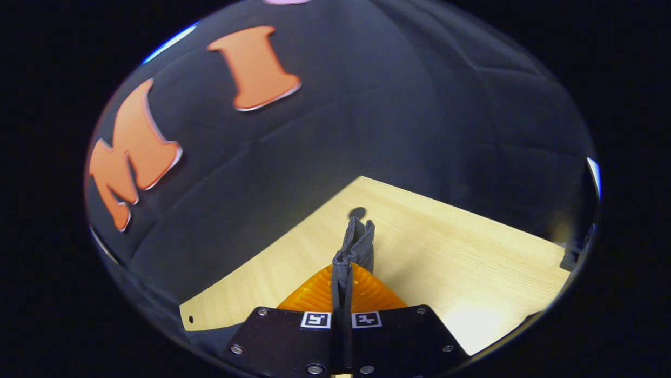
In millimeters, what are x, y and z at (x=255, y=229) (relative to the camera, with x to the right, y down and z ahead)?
(-202, 112, 390)

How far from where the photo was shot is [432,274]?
19.6cm

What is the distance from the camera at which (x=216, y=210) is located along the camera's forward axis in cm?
32.7

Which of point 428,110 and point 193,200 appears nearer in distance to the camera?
point 193,200

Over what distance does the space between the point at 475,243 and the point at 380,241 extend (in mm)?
175

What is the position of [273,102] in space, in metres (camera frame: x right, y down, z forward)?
(-0.141, -0.221, 0.326)

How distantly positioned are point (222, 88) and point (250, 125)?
0.125m

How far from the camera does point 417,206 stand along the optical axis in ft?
1.097

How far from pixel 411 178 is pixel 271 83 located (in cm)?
52.6

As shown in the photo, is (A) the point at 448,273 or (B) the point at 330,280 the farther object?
(A) the point at 448,273

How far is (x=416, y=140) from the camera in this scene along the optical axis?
1.602ft

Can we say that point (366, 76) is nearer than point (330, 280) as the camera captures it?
No

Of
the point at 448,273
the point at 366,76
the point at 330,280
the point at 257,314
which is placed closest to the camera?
the point at 257,314

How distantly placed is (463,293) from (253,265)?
0.425 metres

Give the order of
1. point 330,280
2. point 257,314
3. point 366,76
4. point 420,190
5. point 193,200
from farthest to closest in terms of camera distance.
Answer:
point 420,190 > point 366,76 > point 193,200 > point 330,280 > point 257,314

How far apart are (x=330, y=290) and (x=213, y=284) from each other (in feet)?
1.534

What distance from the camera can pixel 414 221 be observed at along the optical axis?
0.995ft

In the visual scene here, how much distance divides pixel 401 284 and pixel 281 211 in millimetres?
334

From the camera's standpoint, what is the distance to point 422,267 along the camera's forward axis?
8.45 inches

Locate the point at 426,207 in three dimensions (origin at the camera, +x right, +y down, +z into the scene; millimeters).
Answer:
(188, 42, 320)

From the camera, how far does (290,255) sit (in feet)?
1.099

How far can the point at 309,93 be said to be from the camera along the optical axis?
0.366 m

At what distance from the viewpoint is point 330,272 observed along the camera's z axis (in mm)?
116
